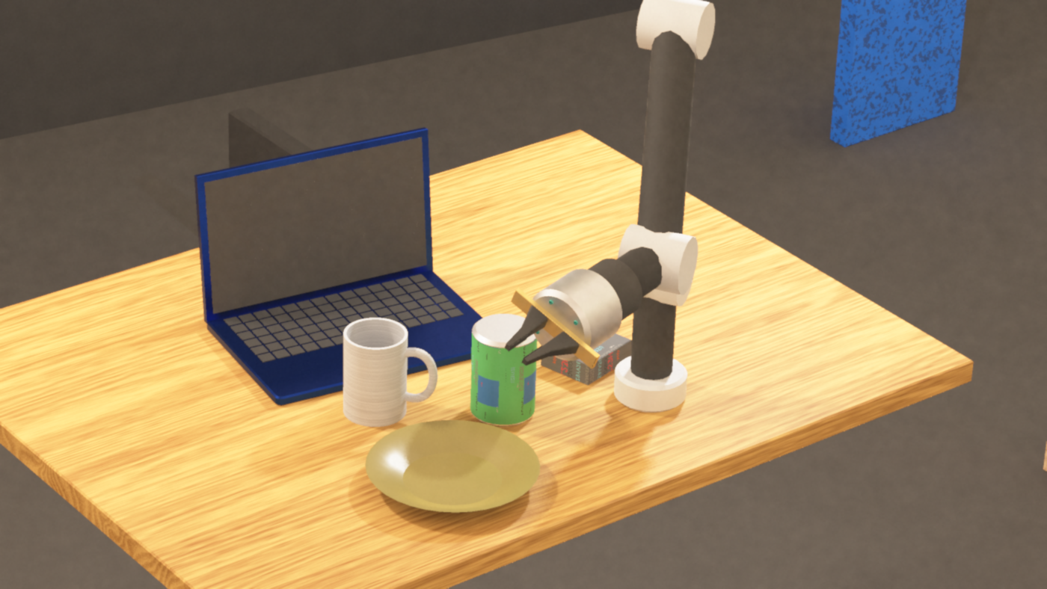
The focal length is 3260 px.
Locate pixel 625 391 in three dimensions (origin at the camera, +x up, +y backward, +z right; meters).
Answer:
(-0.111, -3.733, 0.117)

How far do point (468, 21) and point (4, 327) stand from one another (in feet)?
9.274

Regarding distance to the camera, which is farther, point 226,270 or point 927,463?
point 927,463

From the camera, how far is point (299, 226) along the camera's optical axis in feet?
12.739

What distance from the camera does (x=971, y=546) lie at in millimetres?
5027

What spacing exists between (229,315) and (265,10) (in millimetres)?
2521

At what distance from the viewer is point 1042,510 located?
512.4 cm

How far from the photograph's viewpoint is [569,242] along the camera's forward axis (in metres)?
4.096

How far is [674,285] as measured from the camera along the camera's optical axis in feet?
11.213

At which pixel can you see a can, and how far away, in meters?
[501,373], 3.660 meters

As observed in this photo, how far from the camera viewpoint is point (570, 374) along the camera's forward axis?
3795 millimetres

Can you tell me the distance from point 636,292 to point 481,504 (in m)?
0.327

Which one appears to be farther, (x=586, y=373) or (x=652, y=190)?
(x=586, y=373)

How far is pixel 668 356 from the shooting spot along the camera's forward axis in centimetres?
372.6

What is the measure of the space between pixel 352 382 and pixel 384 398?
0.132 feet

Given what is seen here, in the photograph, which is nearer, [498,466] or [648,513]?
[498,466]

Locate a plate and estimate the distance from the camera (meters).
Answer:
(452,466), 3.614 meters

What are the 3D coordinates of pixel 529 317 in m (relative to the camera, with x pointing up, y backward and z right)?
(-0.023, -3.312, 0.006)

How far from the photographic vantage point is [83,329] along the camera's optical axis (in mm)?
3865
